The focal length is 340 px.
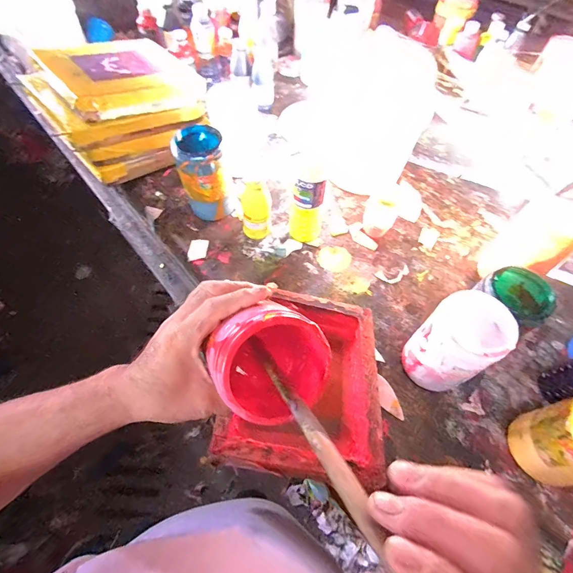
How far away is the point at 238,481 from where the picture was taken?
0.56m

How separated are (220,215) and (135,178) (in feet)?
0.72

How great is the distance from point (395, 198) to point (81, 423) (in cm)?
71.1

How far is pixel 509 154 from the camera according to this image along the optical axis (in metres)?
0.84

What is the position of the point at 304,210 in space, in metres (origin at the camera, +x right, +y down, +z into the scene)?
(0.032, -0.139, 0.615)

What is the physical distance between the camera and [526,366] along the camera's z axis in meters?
0.56

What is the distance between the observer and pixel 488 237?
706mm

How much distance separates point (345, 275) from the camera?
65.1 cm

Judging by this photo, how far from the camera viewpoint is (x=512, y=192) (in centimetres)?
78.0

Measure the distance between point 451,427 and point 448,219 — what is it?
1.422 feet

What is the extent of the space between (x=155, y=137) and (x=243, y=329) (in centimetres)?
61.5

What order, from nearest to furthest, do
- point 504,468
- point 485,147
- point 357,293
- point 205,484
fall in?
point 205,484 < point 504,468 < point 357,293 < point 485,147

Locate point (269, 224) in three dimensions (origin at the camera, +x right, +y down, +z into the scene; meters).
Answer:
(-0.035, -0.131, 0.705)

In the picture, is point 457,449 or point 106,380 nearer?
point 106,380

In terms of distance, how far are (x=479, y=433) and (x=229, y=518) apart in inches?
14.93

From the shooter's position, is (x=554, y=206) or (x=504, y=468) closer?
(x=504, y=468)

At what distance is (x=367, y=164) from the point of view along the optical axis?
837mm

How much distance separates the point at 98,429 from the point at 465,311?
0.43 meters

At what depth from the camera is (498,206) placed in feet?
2.49

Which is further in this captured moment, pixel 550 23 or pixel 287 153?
pixel 550 23

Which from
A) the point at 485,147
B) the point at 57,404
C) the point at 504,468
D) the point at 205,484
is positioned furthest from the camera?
the point at 485,147

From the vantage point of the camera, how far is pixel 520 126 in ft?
2.94

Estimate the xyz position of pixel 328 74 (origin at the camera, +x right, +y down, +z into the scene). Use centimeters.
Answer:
(12.5, -63.8, 100.8)
